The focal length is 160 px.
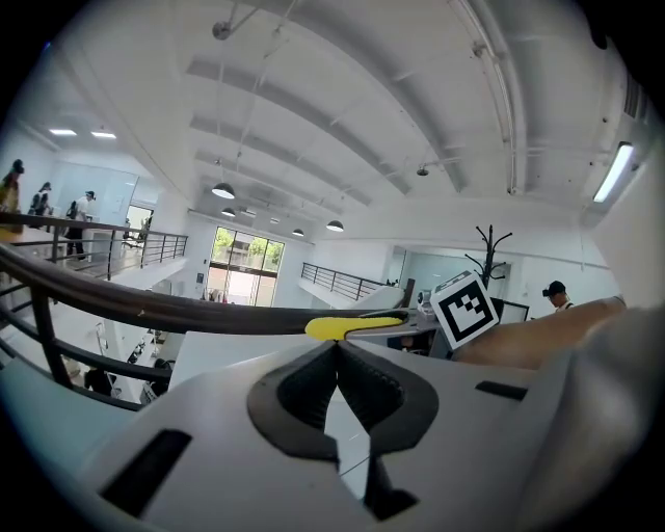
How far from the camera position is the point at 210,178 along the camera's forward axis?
4.51 m

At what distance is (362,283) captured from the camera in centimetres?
511.7

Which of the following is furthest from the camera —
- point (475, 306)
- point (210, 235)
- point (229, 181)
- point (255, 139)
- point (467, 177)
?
point (210, 235)

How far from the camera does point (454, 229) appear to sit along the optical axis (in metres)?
3.19

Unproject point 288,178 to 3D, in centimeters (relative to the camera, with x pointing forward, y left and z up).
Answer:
(456.9, 148.2, 279.0)

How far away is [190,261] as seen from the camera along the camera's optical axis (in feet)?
17.97

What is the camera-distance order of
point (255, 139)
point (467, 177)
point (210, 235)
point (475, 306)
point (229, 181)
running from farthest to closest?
point (210, 235) > point (229, 181) > point (255, 139) > point (467, 177) > point (475, 306)

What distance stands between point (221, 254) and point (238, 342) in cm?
750.3

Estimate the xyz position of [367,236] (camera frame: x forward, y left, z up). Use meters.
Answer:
(5.196, -1.111, 0.963)

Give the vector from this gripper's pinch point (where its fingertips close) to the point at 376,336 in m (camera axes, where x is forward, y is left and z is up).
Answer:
(0.077, -0.046, -0.038)

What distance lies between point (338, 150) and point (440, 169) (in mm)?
2229

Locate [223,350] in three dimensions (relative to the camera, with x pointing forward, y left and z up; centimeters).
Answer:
(20.2, 17.7, -13.8)

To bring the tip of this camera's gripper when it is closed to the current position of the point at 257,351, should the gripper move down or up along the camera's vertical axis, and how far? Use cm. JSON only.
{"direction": "down", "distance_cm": 9.4}

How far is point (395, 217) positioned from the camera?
4519 mm

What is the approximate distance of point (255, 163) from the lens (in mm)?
3869

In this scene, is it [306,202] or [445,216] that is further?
[306,202]

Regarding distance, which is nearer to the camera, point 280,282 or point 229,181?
point 229,181

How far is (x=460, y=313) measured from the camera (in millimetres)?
145

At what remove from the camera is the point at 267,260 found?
654.6cm

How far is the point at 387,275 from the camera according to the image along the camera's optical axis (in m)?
4.82

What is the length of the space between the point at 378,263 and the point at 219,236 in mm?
6516

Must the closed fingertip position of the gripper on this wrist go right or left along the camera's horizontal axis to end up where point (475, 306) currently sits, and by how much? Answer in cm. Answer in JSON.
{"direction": "right", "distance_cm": 15.2}

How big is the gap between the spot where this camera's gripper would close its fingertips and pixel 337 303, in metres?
5.54

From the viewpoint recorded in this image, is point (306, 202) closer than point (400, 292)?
No

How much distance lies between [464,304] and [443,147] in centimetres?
342.4

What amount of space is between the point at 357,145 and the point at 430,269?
4.29 m

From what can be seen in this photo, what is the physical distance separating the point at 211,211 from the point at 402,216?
722.4 cm
